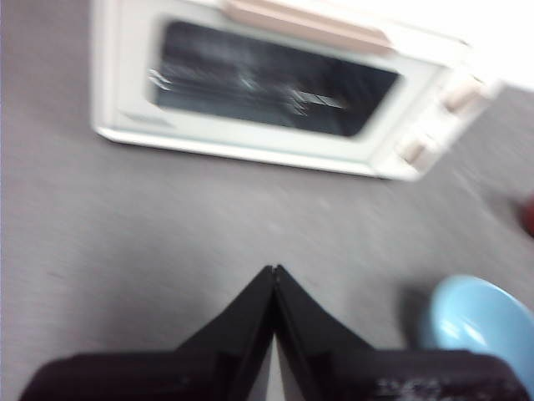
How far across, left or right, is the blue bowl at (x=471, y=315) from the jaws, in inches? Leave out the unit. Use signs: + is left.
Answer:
-7.6
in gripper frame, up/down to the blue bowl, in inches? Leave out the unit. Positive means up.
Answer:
-6.5
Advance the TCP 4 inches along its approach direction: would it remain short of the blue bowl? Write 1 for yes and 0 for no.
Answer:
1
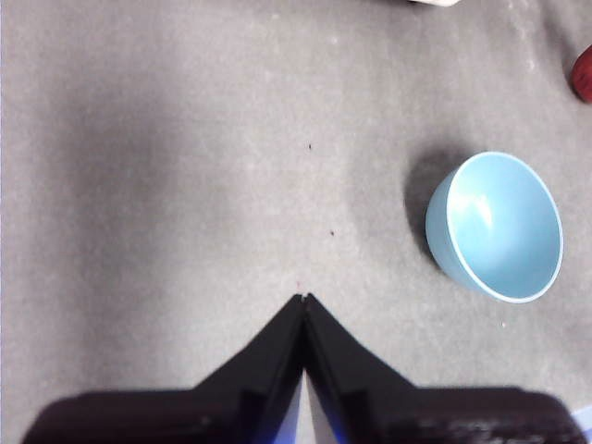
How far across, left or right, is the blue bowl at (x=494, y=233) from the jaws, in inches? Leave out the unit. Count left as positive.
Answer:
-6.7
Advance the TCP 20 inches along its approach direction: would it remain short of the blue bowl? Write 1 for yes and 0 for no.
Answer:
0
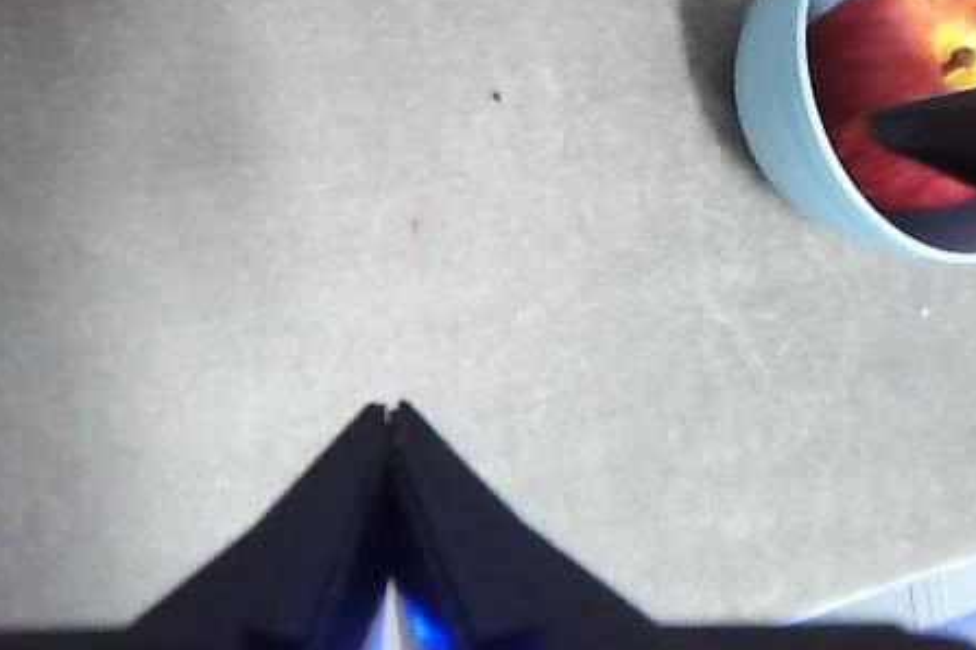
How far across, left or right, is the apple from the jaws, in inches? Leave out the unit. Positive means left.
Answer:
-6.0
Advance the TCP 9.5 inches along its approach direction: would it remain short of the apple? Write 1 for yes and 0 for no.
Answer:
0
